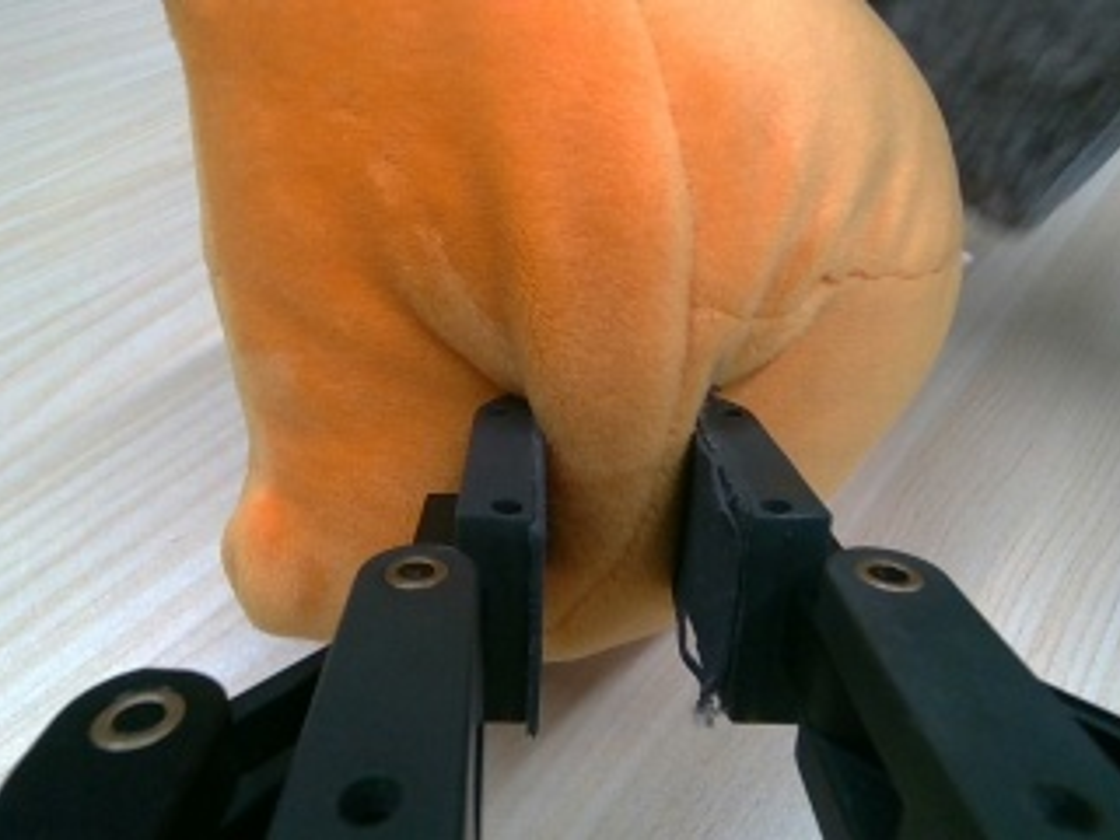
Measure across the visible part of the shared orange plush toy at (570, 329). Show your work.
Real size ≈ 10.1 cm
Edge pixels: (225, 329), (943, 329)
Size in the image = 943 − 225 = 718 px
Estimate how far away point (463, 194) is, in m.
0.097
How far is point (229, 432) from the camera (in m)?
0.179
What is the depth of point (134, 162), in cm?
25.1
